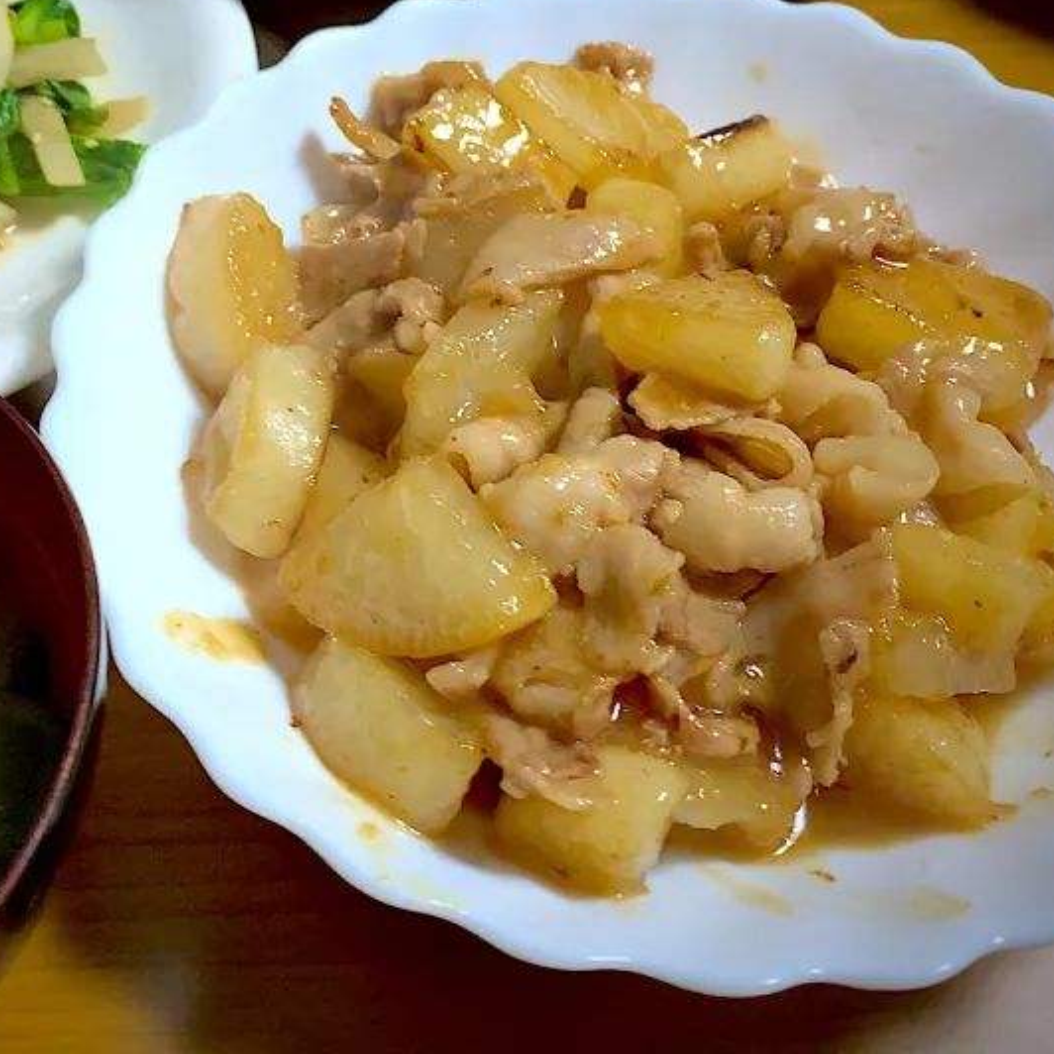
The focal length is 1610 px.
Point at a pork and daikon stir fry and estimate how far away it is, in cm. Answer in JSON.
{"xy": [629, 474], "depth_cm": 26.8}
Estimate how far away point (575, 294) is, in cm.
29.4
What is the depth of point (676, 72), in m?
0.352
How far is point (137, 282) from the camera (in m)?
0.303
